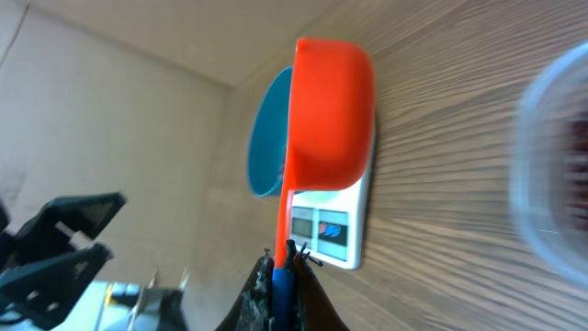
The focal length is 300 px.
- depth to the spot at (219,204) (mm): 893
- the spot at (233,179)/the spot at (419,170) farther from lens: spot at (233,179)
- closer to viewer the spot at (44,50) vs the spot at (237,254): spot at (237,254)
